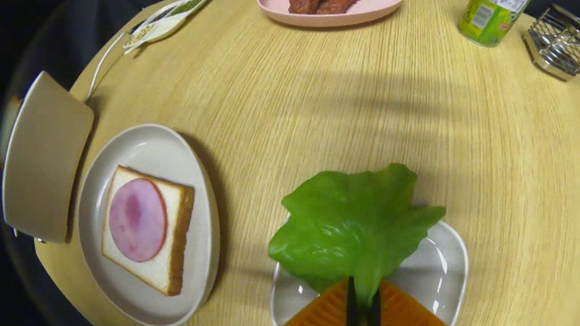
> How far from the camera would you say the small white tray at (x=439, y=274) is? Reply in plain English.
Around 146 mm.
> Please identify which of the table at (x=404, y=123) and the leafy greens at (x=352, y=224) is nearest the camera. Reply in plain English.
Going with the leafy greens.
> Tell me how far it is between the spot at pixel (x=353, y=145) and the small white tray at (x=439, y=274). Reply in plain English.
It comes to 141 mm.
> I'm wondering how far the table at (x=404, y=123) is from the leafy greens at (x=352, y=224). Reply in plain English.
It's about 125 mm.
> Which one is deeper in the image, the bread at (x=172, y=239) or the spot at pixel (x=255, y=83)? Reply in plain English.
the spot at pixel (x=255, y=83)
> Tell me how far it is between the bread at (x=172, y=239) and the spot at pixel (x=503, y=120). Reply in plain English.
Just about 343 mm.
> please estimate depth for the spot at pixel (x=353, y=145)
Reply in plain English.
Around 212 mm.
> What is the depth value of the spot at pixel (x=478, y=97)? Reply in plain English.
205 mm from the camera.
